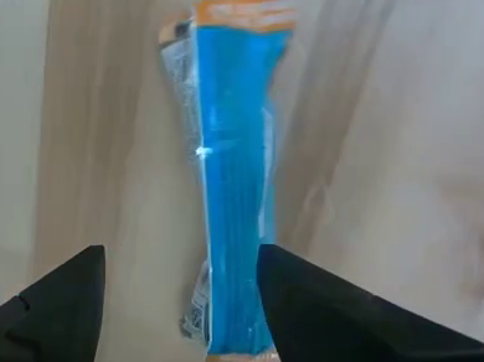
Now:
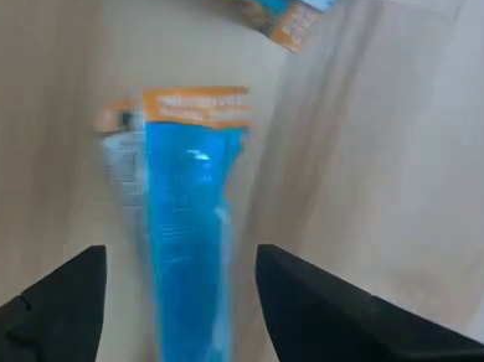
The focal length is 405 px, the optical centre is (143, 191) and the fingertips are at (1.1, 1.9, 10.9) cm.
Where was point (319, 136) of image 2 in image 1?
[363, 42]
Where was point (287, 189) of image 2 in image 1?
[331, 92]
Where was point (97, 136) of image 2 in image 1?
[156, 49]
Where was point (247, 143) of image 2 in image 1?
[291, 45]
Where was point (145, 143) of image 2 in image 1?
[196, 46]
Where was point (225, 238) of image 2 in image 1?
[269, 132]
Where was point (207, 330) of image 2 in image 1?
[252, 224]
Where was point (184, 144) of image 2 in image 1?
[232, 48]
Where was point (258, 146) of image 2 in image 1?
[303, 52]
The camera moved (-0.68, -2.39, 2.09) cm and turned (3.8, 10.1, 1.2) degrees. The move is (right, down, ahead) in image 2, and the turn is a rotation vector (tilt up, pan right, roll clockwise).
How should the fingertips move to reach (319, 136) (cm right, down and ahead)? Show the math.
Match in image 1: (363, 42)
Lens distortion: small
Corrected for the turn = (363, 42) rotated by (-3.8, -10.1, -1.2) degrees = (272, 78)
Shift in y = 78 - 136 = -58 px
Pixels from centre = 78 - 191 = -113 px
Depth = (focal length · move down - pixels from centre · move ahead) / shift = (405 · (-2.39) - (-113) · 2.09) / (-58) = (-967.95 - (-236.17)) / (-58) = -731.78 / (-58) = 12.6 cm
Right of the camera = (x - centre x) · depth / focal length = (319 - 143) · 12.6 / 405 = 5.5 cm
Down from the camera = (y - centre y) · depth / focal length = (136 - 191) · 12.6 / 405 = -1.7 cm
Offset = (right, down, depth) - fingertips = (5.5, -1.7, 12.6) - (1.1, 1.9, 10.9) = (4.4, -3.6, 1.7) cm
Would the fingertips close on that exact spot? no
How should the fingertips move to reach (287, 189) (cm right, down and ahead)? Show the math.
Match in image 1: (331, 92)
Lens distortion: small
Corrected for the turn = (331, 92) rotated by (-3.8, -10.1, -1.2) degrees = (246, 122)
Shift in y = 122 - 189 = -67 px
Pixels from centre = 122 - 191 = -69 px
Depth = (focal length · move down - pixels from centre · move ahead) / shift = (405 · (-2.39) - (-69) · 2.09) / (-67) = (-967.95 - (-144.21)) / (-67) = -823.74 / (-67) = 12.3 cm
Right of the camera = (x - centre x) · depth / focal length = (287 - 143) · 12.3 / 405 = 4.4 cm
Down from the camera = (y - centre y) · depth / focal length = (189 - 191) · 12.3 / 405 = -0.1 cm
Offset = (right, down, depth) - fingertips = (4.4, -0.1, 12.3) - (1.1, 1.9, 10.9) = (3.3, -2.0, 1.4) cm
Would the fingertips close on that exact spot? no
